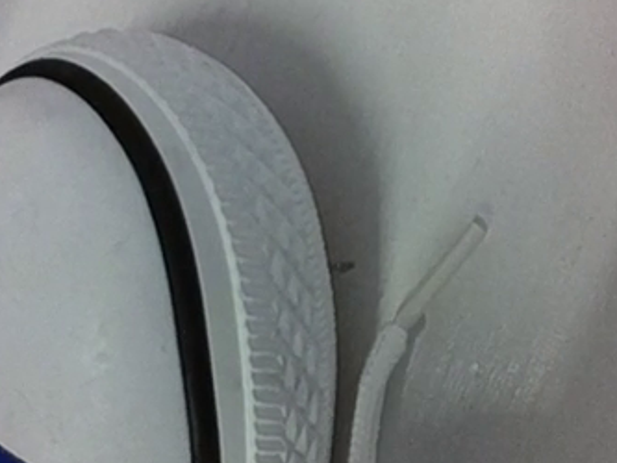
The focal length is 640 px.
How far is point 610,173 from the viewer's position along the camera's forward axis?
83mm

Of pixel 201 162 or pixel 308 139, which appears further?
pixel 308 139

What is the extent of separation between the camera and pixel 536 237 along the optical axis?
0.087 metres

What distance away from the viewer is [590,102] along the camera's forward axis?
0.276 ft

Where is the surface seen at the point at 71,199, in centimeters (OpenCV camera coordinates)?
(-2.9, -0.4, 7.5)

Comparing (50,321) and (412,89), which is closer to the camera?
(50,321)

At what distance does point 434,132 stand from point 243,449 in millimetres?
53

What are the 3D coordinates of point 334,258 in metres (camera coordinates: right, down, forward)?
(0.004, 0.004, 0.101)

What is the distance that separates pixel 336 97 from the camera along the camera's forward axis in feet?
0.334

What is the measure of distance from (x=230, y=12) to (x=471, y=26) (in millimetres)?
45

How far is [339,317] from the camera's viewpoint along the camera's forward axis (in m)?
0.100

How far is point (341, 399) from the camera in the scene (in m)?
0.099

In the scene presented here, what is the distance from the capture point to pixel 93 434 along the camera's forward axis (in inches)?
2.89

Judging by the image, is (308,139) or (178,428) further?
(308,139)

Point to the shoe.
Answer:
(49, 317)

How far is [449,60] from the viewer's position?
9.4 centimetres

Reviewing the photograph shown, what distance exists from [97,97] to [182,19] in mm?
47
